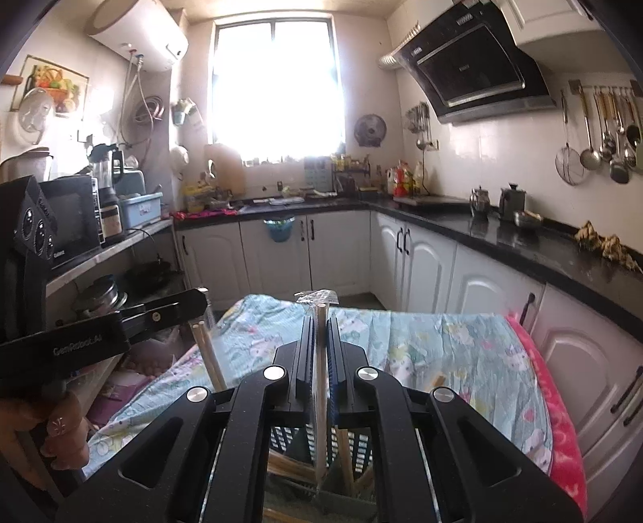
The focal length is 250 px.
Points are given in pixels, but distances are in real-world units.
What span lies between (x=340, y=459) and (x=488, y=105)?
1.465 m

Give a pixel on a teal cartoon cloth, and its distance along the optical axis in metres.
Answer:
(422, 342), 0.481 metres

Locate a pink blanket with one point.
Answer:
(559, 406)

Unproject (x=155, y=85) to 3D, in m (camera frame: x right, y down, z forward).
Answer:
(-1.225, -1.339, 1.164)

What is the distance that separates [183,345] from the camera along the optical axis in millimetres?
1158

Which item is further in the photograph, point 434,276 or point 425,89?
point 425,89

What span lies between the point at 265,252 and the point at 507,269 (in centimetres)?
129.8

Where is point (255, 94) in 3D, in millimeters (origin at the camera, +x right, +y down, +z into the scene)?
(-548, -1454, 1704)

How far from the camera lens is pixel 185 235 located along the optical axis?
4.533ft

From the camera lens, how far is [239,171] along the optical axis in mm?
1811

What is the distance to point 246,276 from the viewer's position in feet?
5.066

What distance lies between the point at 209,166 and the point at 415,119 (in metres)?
1.632

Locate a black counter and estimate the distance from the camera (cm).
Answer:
(502, 237), 61.9 cm

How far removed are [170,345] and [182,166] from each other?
4.275 ft

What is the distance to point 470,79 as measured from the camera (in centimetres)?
82.1

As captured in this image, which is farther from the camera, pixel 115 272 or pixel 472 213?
pixel 115 272

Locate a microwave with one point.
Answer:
(76, 217)

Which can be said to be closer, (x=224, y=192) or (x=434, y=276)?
(x=434, y=276)

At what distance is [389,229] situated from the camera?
1.331 m

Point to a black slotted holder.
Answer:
(281, 439)

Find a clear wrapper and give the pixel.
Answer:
(320, 362)

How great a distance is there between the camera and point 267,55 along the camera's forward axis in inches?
63.04

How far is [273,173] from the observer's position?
1.899 m
